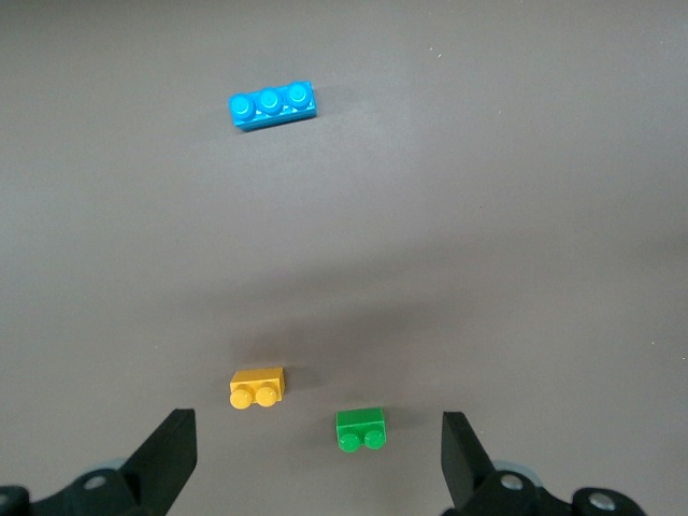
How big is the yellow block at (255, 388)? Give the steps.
True size ≈ 6.6 cm
Edge pixels: (230, 390), (284, 386)
Size in pixels = sqrt((284 - 230)^2 + (390 - 386)^2) = 54 px
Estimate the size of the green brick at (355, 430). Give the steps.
True size ≈ 6.4 cm
Edge pixels: (336, 433), (385, 426)
Size in pixels = sqrt((385 - 336)^2 + (433 - 426)^2) = 49 px
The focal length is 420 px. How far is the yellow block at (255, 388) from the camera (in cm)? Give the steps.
Distance = focal length * true size / size in pixels = 420 * 6.6 / 54 = 51.3 cm
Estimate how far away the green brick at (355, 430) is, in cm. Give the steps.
Distance = focal length * true size / size in pixels = 420 * 6.4 / 49 = 54.9 cm
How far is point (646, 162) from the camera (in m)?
0.532
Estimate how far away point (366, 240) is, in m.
0.536
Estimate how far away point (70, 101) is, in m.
0.493
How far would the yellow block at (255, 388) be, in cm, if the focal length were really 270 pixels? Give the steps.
Distance = focal length * true size / size in pixels = 270 * 6.6 / 54 = 33.0 cm
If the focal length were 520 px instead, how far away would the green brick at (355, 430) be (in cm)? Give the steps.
Distance = focal length * true size / size in pixels = 520 * 6.4 / 49 = 67.9 cm
